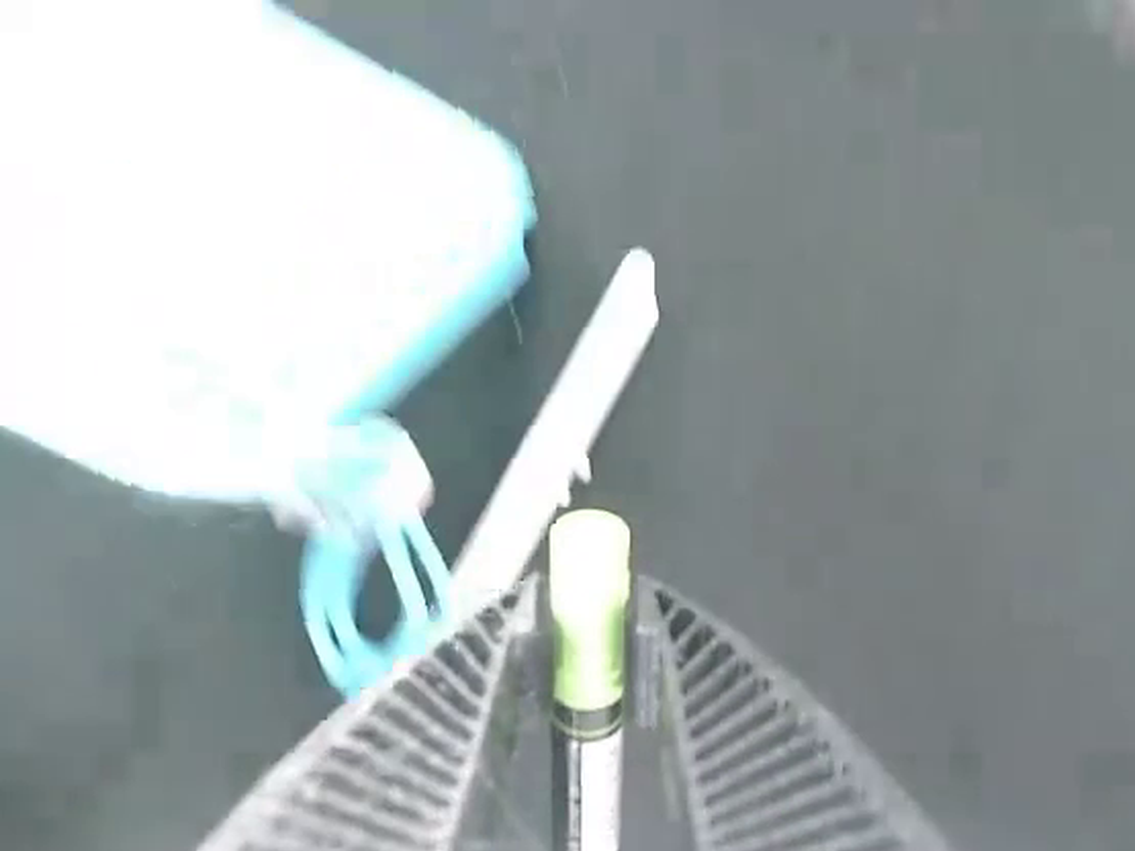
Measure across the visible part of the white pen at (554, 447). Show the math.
Physical size ≈ 2.5 cm
Endpoints: (526, 432), (588, 466)
Size in the image = √((588 − 526)² + (466 − 432)²) = 71 px
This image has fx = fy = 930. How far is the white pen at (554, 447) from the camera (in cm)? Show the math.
Distance from the camera = focal length × physical size ÷ size in the image = 930 × 2.5 ÷ 71 = 32.7 cm
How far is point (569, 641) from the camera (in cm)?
12.9
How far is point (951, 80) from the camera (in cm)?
39.2
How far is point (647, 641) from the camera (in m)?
0.12
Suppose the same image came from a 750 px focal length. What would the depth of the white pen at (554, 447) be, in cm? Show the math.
Distance from the camera = focal length × physical size ÷ size in the image = 750 × 2.5 ÷ 71 = 26.4 cm
